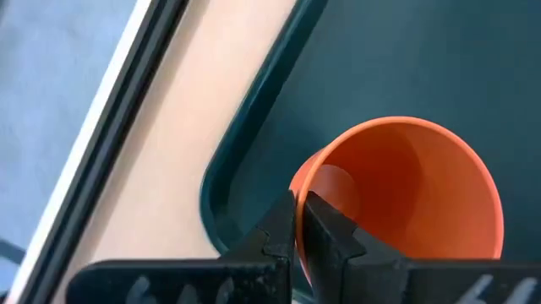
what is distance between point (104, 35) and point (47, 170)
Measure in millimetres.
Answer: 670
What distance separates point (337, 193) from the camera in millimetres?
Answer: 181
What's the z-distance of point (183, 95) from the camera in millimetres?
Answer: 263
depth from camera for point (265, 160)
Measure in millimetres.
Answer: 266
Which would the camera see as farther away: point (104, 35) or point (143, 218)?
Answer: point (104, 35)
